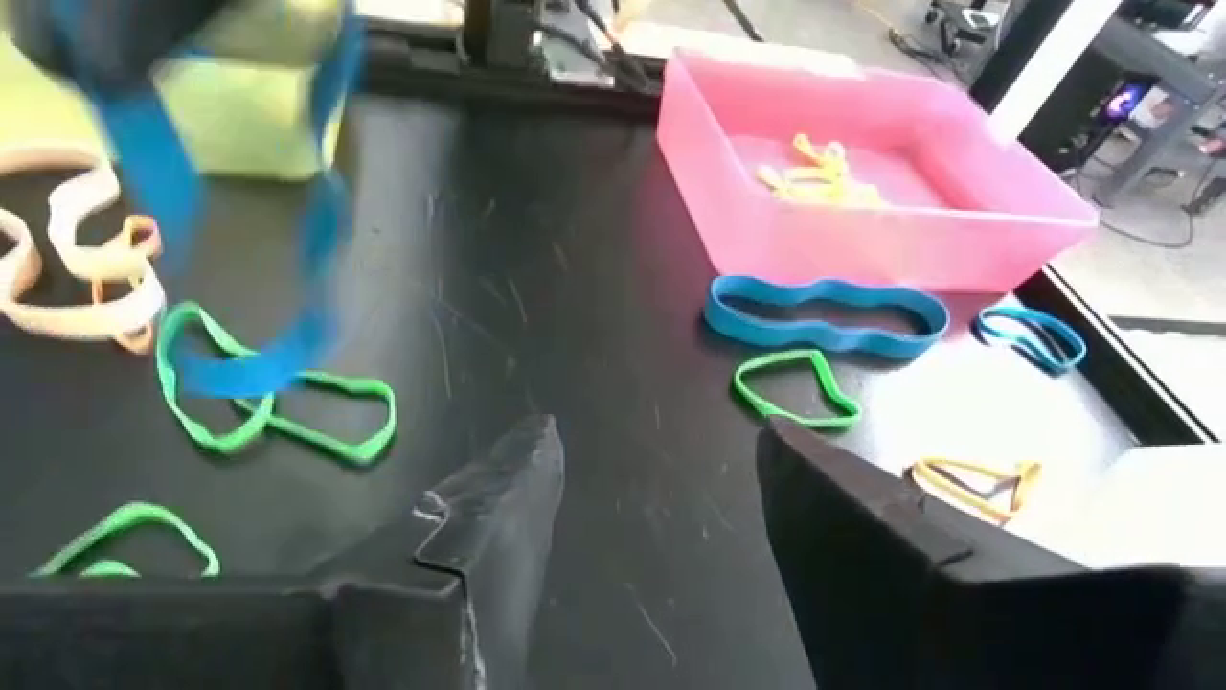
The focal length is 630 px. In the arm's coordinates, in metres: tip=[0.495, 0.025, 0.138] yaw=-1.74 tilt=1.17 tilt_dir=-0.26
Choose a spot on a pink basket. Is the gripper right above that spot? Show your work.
Pink basket: pixel (981, 217)
Going straight down, the gripper lands: below the image
Error right in the image ≈ 0.224 m
Error up in the image ≈ 0.244 m
Image right, in the arm's axes = (cos(yaw), sin(yaw)) = (cos(-1.74), sin(-1.74)) = (-0.168, -0.986)
Image up, in the arm's axes = (-sin(yaw), cos(yaw)) = (0.986, -0.168)
Move = error right * image right + error up * image up = 0.224 * (-0.168, -0.986) + 0.244 * (0.986, -0.168) = (0.203, -0.262) m
Goal = tip + move = (0.495, 0.025) + (0.203, -0.262) = (0.698, -0.237) m
Length of the move = sqrt(0.203^2 + (-0.262)^2) = 0.331 m
Lined up (within 0.02 m)? 0.331 >= 0.02, so no
